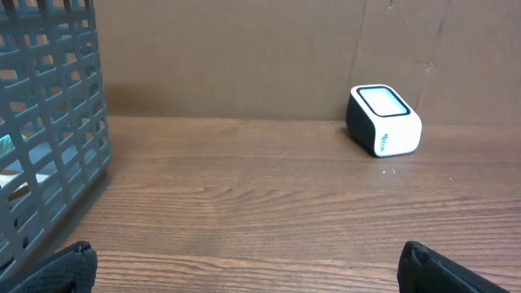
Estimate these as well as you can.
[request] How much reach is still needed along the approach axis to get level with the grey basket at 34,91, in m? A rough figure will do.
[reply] ~0.16 m
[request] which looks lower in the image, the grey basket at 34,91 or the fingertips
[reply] The fingertips
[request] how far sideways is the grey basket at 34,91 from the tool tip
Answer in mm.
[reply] Left 175 mm
